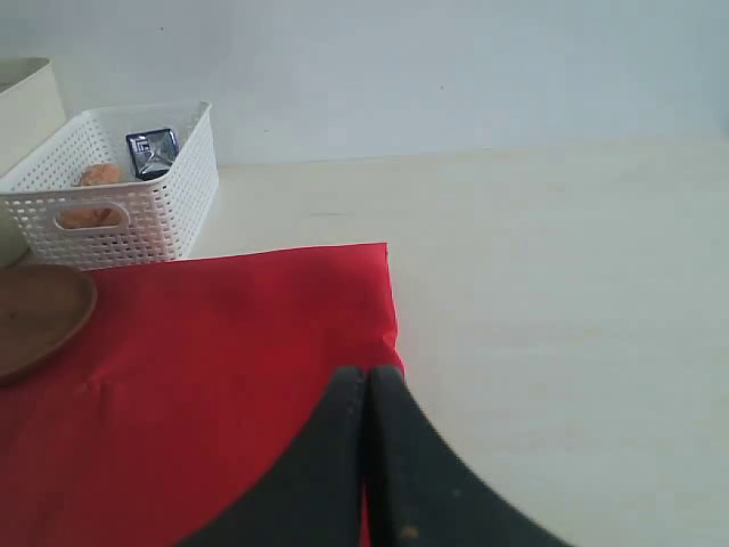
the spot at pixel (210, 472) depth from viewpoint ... 31.5 centimeters
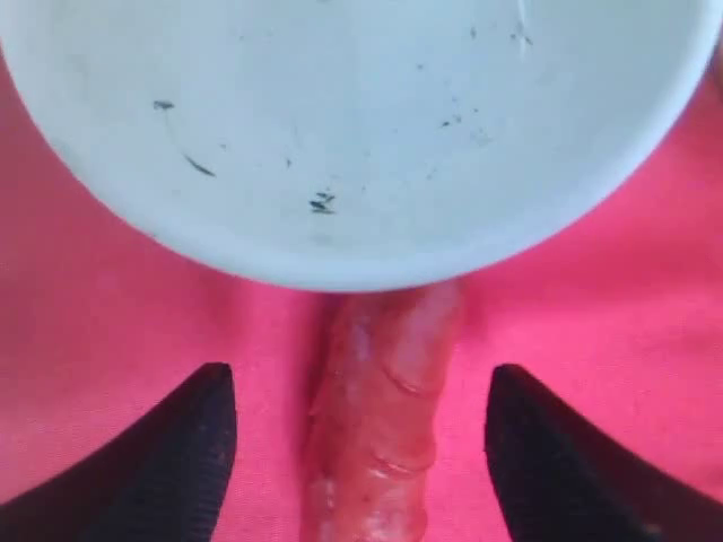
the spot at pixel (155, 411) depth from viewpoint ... 9.3 centimeters
